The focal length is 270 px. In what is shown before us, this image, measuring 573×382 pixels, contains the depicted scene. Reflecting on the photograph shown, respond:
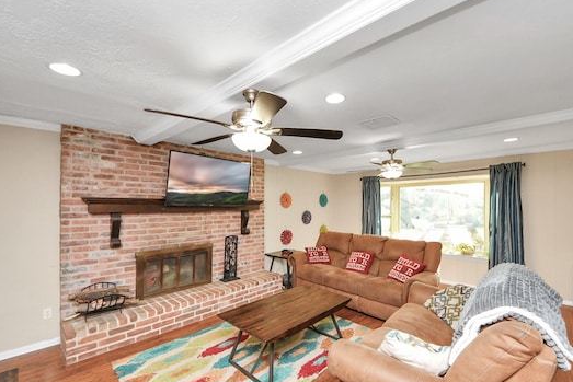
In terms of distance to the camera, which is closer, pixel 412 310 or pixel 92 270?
pixel 412 310

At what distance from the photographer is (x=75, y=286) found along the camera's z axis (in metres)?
2.95

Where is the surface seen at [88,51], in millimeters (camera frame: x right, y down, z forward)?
(-1181, -825, 1677)

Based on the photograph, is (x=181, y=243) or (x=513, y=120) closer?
(x=513, y=120)

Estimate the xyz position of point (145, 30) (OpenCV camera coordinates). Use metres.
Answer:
(-0.73, -0.84, 1.46)

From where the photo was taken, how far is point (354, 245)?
4.18 meters

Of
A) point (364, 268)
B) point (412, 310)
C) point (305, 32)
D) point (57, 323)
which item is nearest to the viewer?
point (305, 32)

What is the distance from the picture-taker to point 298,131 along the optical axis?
2097 mm

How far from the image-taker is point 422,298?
9.15 feet

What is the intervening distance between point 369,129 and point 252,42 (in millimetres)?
1960

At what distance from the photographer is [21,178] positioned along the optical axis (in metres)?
2.77

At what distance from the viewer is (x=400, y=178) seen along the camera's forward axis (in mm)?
5598

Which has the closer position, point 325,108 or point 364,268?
point 325,108

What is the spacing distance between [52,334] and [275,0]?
374cm

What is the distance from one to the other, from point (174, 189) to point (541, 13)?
12.0ft

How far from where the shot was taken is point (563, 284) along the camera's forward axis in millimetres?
3719

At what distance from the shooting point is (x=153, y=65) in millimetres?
1823

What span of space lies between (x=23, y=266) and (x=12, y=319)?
509mm

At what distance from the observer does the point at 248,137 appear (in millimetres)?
1927

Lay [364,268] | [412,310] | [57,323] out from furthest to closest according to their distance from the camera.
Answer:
[364,268]
[57,323]
[412,310]

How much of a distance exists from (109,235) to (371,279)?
330 centimetres

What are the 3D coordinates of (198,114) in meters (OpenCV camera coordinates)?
(-0.77, -0.67, 2.42)

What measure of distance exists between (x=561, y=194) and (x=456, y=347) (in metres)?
4.06
